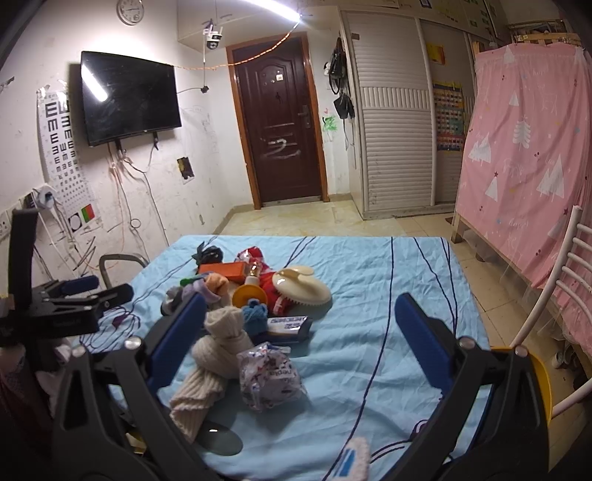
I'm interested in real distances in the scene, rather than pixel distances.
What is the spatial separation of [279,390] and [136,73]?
168.6 centimetres

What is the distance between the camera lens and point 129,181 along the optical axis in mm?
1038

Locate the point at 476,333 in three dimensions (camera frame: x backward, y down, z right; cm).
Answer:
(-18.2, 11.4, 20.0)

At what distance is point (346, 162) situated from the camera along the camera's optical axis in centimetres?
246.4

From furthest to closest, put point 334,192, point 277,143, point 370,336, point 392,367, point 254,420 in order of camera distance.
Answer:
point 334,192 > point 277,143 > point 370,336 > point 392,367 > point 254,420

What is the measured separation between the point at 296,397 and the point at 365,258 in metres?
0.236

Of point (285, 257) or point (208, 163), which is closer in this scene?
point (285, 257)

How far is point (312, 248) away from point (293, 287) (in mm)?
134

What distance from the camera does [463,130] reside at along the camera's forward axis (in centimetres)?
165.8

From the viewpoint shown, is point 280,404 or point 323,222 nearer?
point 280,404

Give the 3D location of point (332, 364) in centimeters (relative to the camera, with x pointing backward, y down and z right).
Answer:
(-19.6, 12.8, 3.1)

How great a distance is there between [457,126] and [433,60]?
2.262ft

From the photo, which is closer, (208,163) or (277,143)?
(208,163)

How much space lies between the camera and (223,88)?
2078 millimetres

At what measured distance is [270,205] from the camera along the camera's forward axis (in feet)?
9.107

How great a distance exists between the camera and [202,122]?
1.997 meters

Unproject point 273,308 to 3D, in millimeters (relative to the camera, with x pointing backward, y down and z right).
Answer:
(-258, 88, -31)

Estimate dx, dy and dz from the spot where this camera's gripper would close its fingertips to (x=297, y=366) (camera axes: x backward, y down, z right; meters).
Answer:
(-0.068, 0.094, -0.003)

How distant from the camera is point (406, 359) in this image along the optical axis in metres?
0.185

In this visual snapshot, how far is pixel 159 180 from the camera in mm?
1346

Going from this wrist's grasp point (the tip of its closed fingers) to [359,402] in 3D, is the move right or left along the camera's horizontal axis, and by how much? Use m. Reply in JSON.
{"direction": "right", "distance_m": 0.050}

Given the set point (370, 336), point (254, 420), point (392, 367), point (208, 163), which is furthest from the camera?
point (208, 163)

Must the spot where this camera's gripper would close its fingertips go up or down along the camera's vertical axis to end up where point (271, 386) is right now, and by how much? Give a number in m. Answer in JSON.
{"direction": "down", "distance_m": 0.088}

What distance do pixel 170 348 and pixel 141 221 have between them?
1.415m

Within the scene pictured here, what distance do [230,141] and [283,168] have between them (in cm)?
70.2

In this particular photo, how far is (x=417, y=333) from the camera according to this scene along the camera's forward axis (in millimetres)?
81

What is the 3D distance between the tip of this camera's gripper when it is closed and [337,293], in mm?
174
